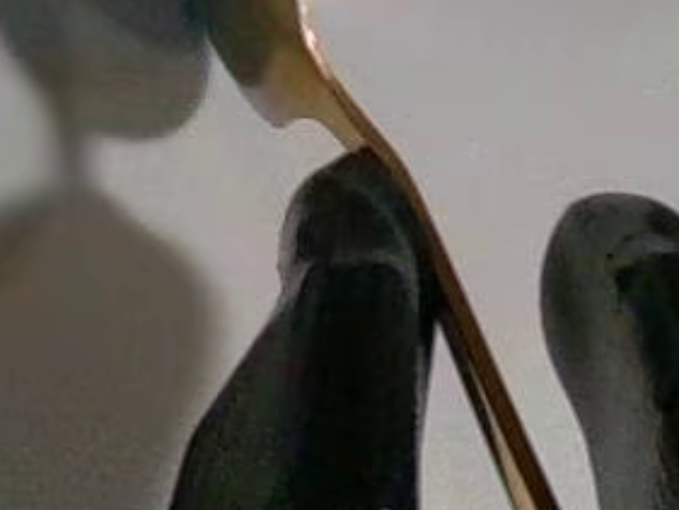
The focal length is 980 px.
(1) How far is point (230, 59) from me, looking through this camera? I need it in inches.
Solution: About 4.3 inches.
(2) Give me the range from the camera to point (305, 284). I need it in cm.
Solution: About 7.7 centimeters.
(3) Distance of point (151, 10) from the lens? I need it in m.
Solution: About 0.129 meters.
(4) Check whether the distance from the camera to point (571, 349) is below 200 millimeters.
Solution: Yes.
